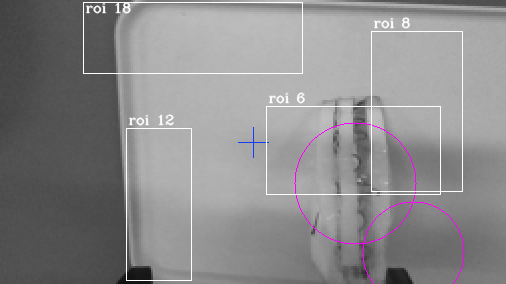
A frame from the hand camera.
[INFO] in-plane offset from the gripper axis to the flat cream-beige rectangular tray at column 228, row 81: 4.7 cm to the left, 7.8 cm up
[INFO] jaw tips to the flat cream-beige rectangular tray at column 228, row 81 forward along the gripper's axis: 17.9 cm
